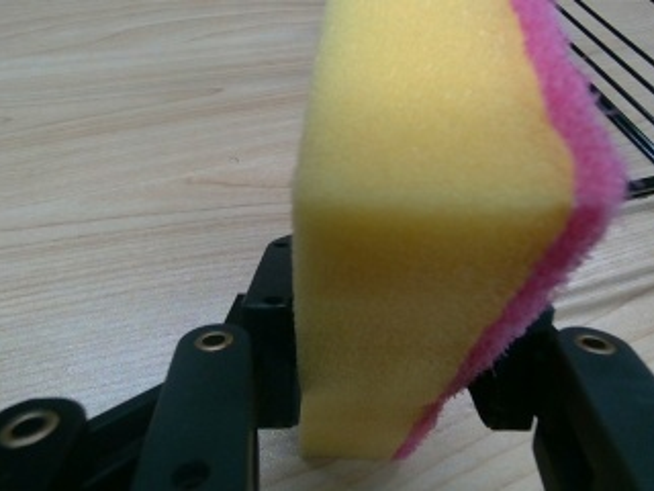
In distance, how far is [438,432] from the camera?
132 millimetres

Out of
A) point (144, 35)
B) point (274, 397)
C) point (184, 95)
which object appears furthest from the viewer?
point (144, 35)

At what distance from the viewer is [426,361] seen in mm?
62

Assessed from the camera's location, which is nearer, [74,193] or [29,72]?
[74,193]

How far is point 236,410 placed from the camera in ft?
0.189

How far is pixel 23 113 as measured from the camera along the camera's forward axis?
0.197 meters

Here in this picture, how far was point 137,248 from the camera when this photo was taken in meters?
0.161

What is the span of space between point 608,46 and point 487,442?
268mm

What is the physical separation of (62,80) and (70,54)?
22mm

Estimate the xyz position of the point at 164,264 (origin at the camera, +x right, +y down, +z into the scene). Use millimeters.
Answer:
(-58, 7, 158)

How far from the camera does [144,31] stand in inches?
9.55

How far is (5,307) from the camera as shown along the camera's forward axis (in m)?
0.144

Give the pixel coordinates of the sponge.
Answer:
(432,205)

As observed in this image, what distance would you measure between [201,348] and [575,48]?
299mm

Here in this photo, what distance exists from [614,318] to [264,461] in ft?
0.434

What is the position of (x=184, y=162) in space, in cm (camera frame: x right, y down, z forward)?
(-6.0, -3.5, 18.8)

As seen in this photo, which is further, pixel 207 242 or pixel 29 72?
pixel 29 72

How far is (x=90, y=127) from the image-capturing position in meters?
0.196
